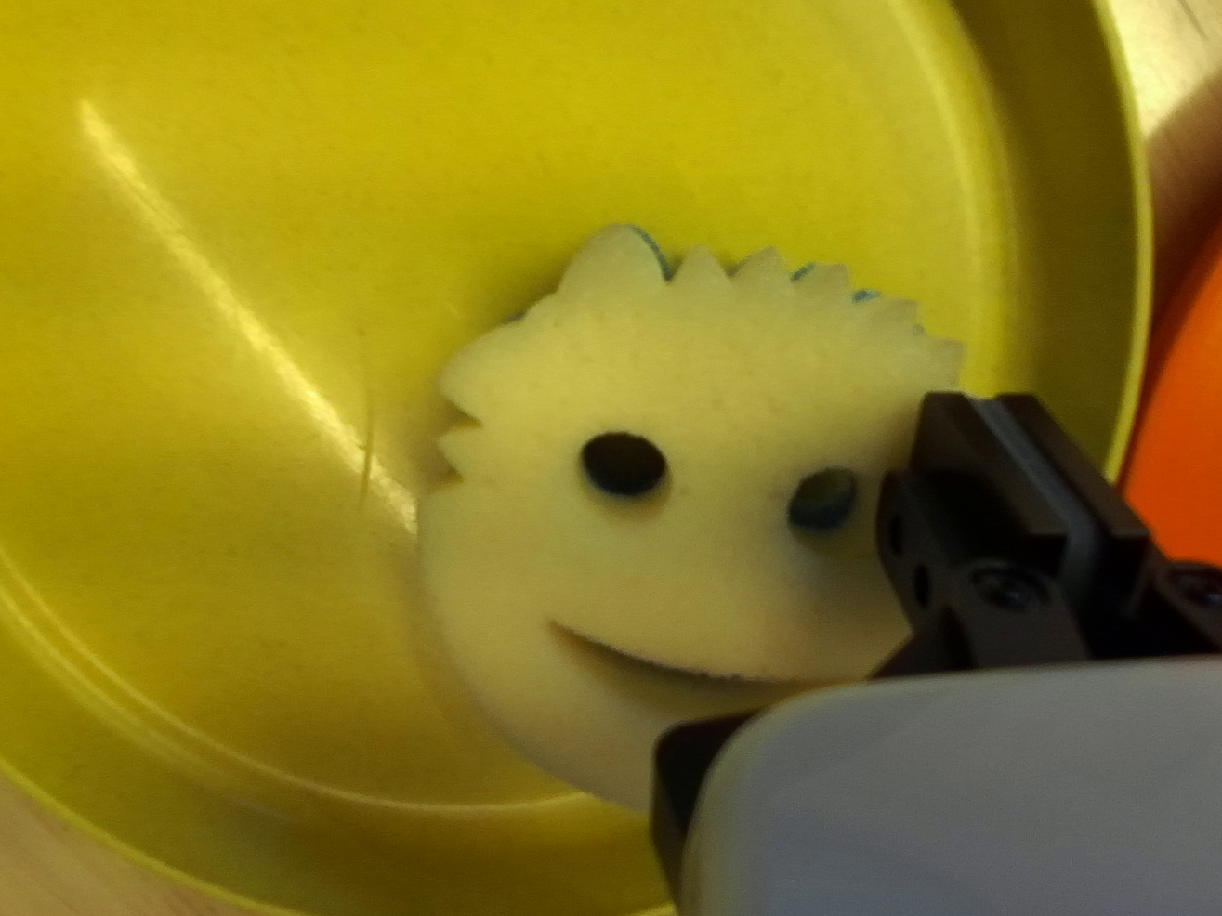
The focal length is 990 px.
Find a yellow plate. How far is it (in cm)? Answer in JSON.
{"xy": [150, 189], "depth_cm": 19.1}
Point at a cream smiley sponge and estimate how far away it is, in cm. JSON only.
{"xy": [658, 590], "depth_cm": 17.0}
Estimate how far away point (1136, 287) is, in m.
0.177
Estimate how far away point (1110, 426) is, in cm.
18.5
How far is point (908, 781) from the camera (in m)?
0.072
